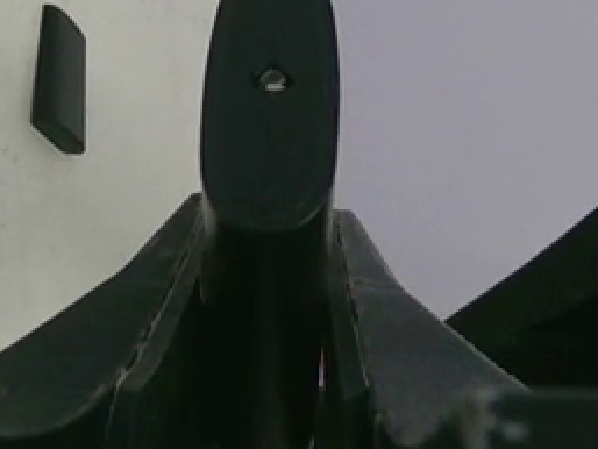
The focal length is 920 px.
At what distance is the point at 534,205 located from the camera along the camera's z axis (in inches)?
33.07

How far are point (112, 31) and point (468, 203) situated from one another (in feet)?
1.466

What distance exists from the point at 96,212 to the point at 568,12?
54.3 centimetres

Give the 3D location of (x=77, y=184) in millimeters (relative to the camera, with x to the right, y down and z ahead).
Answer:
(-107, -20, 443)

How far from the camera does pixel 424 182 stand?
858mm

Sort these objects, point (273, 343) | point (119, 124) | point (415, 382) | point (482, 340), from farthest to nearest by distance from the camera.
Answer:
point (119, 124) → point (482, 340) → point (273, 343) → point (415, 382)

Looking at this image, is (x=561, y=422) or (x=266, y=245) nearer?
(x=561, y=422)

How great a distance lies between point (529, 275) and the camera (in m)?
0.206

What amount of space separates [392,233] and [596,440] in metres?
0.834

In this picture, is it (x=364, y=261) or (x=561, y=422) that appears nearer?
(x=561, y=422)

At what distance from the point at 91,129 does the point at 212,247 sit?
0.387m

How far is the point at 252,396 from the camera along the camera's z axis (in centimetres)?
10.9

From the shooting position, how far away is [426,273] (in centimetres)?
86.0

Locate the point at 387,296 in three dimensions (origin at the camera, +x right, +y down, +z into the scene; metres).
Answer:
(0.010, 0.008, 0.102)

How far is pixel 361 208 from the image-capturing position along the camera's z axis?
0.870 meters

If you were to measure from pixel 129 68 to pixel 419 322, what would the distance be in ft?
1.469

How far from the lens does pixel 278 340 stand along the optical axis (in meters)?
0.100

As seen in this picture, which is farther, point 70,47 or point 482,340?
point 70,47

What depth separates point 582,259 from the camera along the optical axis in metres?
0.200

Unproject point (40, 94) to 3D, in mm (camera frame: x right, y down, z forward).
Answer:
(-115, -58, 404)

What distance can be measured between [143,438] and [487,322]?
14.5 cm

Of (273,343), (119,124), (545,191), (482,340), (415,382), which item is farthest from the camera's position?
(545,191)

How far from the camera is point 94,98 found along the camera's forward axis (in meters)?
0.468
